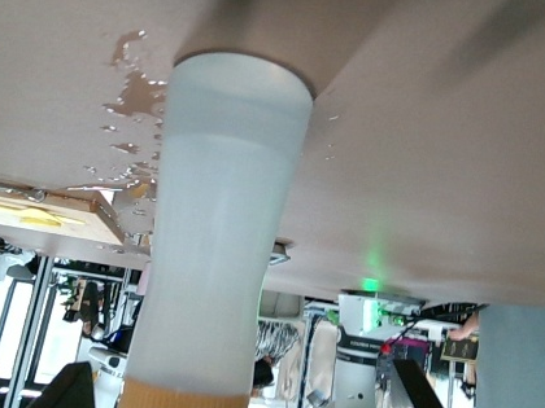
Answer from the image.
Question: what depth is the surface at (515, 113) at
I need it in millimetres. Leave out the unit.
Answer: 232

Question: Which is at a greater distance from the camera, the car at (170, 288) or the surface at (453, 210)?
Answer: not in view

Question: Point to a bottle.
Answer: (223, 260)

